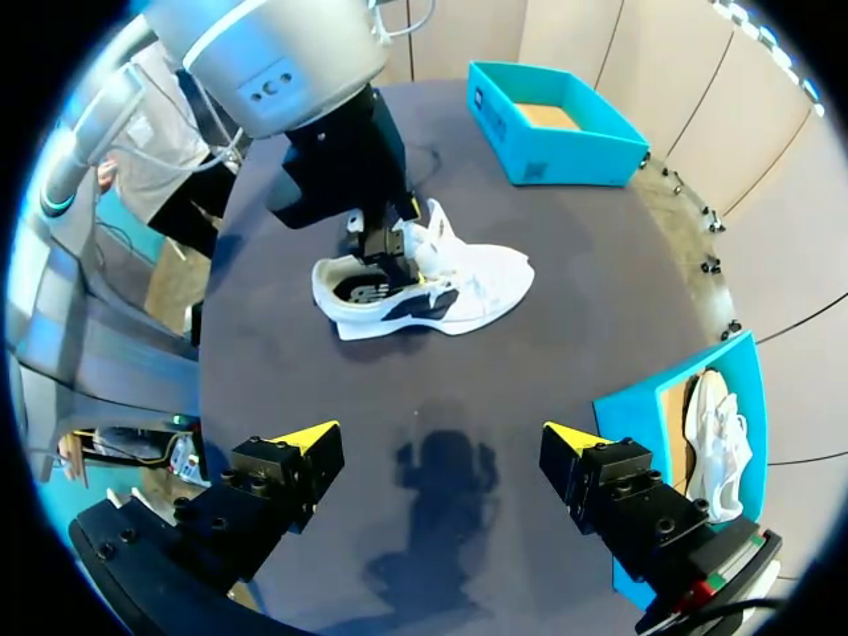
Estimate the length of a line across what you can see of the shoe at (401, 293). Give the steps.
True size ≈ 23.6 cm
Edges: (338, 329), (488, 245)
Apparent size = √((488 − 338)² + (329 − 245)²) = 172 px
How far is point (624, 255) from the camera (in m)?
0.43
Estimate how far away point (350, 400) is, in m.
0.36
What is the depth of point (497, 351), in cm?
37.9
